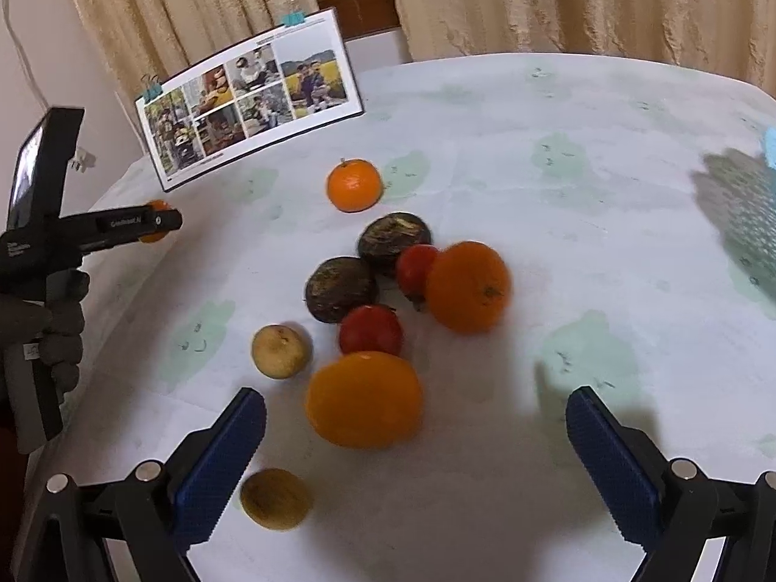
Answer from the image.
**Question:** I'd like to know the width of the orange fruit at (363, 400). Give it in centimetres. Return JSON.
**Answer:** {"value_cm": 4.3}

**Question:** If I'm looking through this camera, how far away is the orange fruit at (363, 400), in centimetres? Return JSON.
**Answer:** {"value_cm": 12.4}

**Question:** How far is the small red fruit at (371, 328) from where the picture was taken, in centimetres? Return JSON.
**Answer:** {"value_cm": 15.7}

